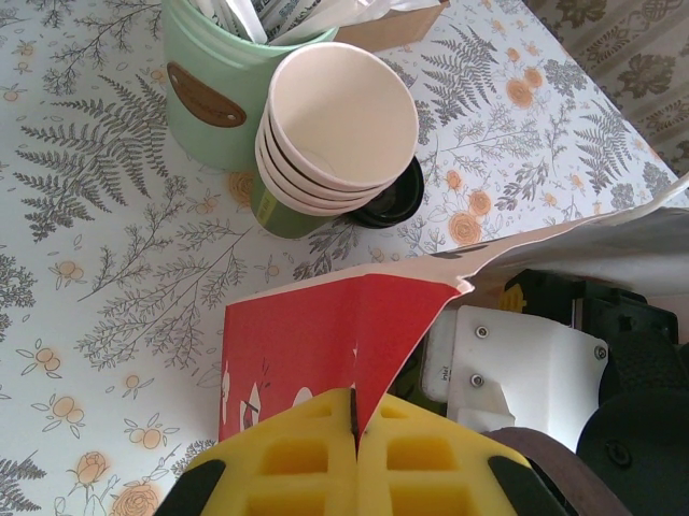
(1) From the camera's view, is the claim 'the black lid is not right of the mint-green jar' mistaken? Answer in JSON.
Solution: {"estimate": "yes"}
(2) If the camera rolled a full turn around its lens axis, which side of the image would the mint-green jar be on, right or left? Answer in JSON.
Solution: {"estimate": "left"}
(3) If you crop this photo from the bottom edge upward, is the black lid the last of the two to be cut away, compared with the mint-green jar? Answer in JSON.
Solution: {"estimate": "no"}
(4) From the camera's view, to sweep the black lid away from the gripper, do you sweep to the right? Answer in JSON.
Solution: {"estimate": "yes"}
